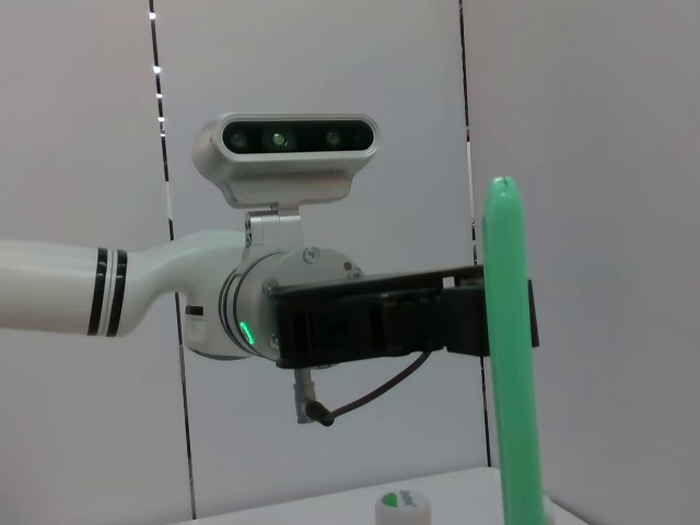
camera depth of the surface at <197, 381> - 0.82 m.
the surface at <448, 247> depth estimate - 0.90 m.
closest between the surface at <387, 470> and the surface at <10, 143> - The surface at <10, 143>.
